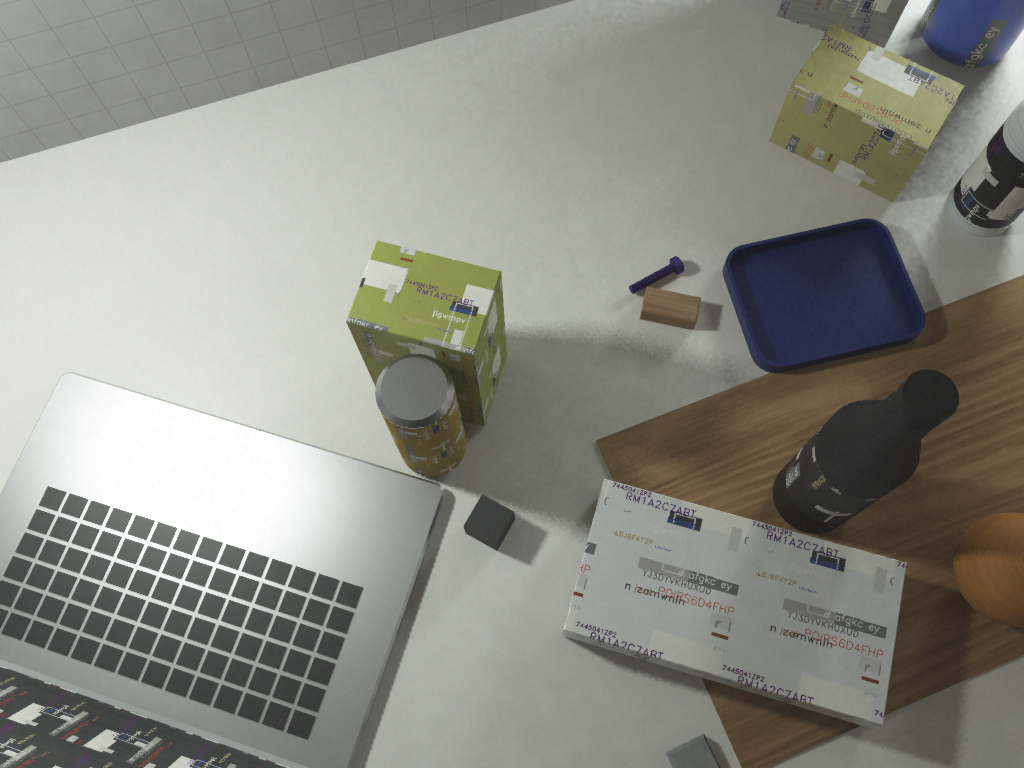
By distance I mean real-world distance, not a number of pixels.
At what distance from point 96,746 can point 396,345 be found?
0.33 meters

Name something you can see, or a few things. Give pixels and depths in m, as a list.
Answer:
- bottle [862,453]: 0.567 m
- box [864,112]: 0.753 m

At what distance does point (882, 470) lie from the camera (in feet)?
1.86

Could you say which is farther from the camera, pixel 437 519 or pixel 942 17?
pixel 942 17

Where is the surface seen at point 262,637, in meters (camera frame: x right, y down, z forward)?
(-0.183, 0.186, 0.684)

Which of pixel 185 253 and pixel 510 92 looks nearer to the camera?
pixel 185 253

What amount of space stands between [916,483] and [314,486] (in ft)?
1.54

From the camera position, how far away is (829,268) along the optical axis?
31.04 inches

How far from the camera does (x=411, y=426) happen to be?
0.61 metres

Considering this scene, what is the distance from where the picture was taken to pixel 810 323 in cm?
77.1

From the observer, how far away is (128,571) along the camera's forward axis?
0.70 meters

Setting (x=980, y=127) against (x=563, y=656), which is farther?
(x=980, y=127)

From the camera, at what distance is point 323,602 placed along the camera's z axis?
0.69 m

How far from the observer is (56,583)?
70.0 cm

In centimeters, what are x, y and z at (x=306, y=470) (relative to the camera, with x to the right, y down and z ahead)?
(-16.1, 6.8, 72.8)

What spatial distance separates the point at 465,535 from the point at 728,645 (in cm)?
21.0

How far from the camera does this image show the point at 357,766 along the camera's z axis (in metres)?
0.66

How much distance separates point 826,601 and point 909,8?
0.58m
